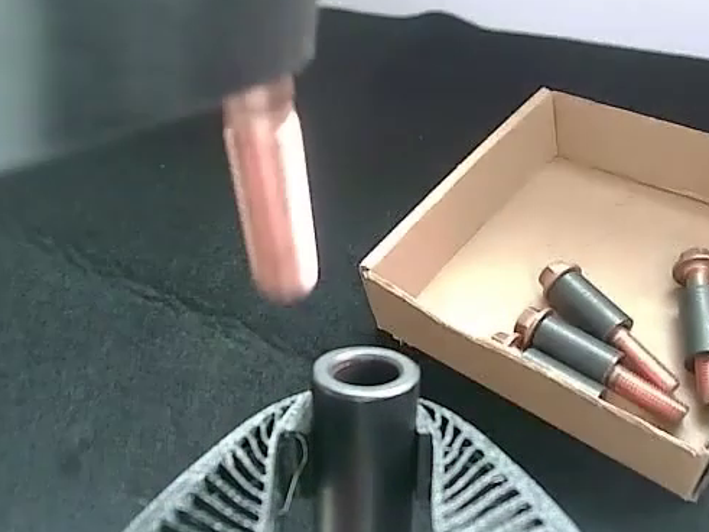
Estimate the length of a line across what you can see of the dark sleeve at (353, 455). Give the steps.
Real size ≈ 2.0 cm
Opposite edges: (309, 454), (416, 457)
Apparent size = √((416 − 309)² + (457 − 454)²) = 107 px
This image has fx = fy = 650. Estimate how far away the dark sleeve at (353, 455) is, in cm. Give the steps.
Distance from the camera = focal length × real size / apparent size = 650 × 2.0 / 107 = 12.1 cm
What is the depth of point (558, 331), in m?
0.270
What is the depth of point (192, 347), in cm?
32.9
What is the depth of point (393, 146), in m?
0.406
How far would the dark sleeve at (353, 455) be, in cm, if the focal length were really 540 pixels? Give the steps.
Distance from the camera = focal length × real size / apparent size = 540 × 2.0 / 107 = 10.1 cm
